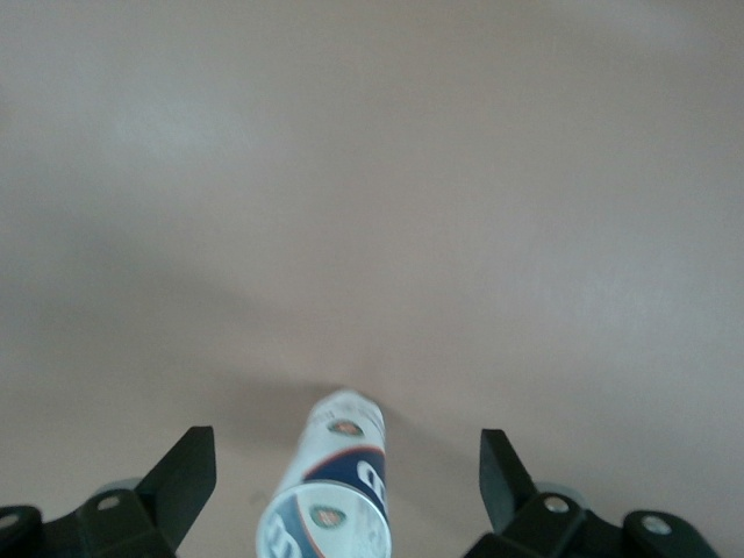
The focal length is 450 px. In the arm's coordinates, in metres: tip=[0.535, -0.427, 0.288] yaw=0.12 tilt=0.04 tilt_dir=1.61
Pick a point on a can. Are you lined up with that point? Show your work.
Can: pixel (333, 494)
Where the gripper would land: (365, 330)
Gap right in the image ~ -0.014 m
Gap up in the image ~ -0.058 m
Image right, in the arm's axes = (cos(yaw), sin(yaw)) = (cos(0.12), sin(0.12)) = (0.993, 0.120)
Image up, in the arm's axes = (-sin(yaw), cos(yaw)) = (-0.120, 0.993)
Move = gap right * image right + gap up * image up = -0.014 * (0.993, 0.120) + (-0.058) * (-0.120, 0.993) = (-0.007, -0.059) m
Target = tip + move = (0.535, -0.427) + (-0.007, -0.059) = (0.528, -0.486) m
Length of the move = sqrt((-0.007)**2 + (-0.059)**2) = 0.059 m
Lined up (within 0.02 m)? 0.059 >= 0.02, so no
